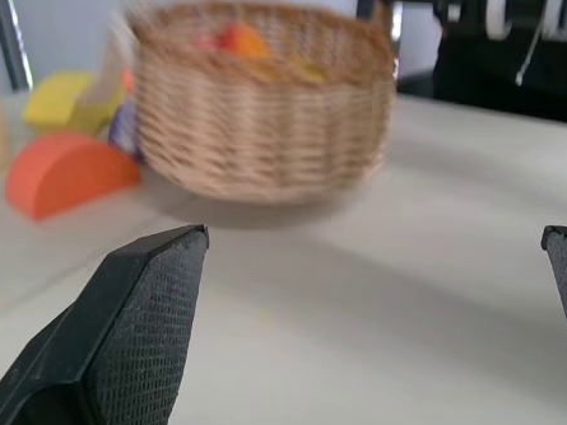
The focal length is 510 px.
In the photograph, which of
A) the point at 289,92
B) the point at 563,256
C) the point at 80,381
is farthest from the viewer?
the point at 289,92

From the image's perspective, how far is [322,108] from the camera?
31.6cm

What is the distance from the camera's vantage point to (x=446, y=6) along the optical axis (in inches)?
13.48

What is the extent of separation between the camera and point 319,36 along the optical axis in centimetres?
44.8

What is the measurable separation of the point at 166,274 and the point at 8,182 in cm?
37.8

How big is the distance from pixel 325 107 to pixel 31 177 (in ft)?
0.740

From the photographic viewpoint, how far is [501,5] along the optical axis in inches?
12.79

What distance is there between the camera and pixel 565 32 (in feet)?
1.057

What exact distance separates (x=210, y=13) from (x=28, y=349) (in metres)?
0.415

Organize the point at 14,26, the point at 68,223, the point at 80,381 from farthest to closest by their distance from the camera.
the point at 14,26 > the point at 68,223 > the point at 80,381

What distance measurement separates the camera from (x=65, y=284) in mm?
332

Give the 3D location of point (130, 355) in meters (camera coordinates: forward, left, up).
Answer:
(0.070, 0.020, -0.019)

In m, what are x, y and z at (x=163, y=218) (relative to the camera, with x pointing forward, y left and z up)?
(0.402, 0.092, -0.004)

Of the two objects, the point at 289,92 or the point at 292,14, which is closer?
the point at 289,92

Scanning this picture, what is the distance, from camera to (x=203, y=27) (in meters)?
0.432

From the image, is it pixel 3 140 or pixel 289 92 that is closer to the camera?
pixel 289 92

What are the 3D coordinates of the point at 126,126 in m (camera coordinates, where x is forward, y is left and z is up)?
(0.464, 0.139, 0.077)

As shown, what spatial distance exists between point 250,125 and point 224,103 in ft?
0.066

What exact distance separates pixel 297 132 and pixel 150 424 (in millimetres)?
260

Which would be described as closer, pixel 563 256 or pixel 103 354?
pixel 103 354

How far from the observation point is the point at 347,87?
317 mm

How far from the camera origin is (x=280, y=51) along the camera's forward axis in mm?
460

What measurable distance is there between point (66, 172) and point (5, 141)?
126 mm
